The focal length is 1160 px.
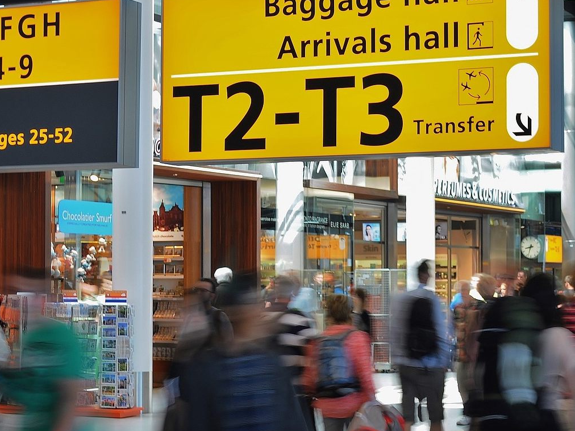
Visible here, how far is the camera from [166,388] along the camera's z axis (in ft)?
25.5

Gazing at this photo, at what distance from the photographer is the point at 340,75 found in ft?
24.1

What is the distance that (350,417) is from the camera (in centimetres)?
883

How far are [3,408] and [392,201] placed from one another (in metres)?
13.2

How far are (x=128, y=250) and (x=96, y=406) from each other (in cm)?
216

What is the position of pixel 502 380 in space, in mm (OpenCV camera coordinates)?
(1165, 896, 6261)

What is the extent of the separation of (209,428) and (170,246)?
1540 cm

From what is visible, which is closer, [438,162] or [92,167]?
[92,167]

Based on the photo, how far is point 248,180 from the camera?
1987 cm

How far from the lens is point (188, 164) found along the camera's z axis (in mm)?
7879

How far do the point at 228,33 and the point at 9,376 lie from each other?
117 inches

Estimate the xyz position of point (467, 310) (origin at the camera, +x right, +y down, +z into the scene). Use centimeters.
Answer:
(236, 125, 1517)

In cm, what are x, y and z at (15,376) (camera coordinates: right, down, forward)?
(-131, 77, 551)

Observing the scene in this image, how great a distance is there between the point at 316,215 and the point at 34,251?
750 cm

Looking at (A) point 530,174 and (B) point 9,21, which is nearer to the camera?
(B) point 9,21

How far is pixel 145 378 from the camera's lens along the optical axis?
15428mm

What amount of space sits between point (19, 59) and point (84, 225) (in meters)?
9.27

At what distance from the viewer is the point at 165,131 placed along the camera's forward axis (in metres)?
7.80

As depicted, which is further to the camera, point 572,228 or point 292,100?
point 572,228

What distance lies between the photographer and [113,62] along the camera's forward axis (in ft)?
25.3

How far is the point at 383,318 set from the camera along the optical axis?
897 inches

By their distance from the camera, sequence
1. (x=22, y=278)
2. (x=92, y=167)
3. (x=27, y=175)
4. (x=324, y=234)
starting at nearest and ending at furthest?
(x=22, y=278), (x=92, y=167), (x=27, y=175), (x=324, y=234)

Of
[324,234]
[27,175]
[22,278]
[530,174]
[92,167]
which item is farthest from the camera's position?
[530,174]
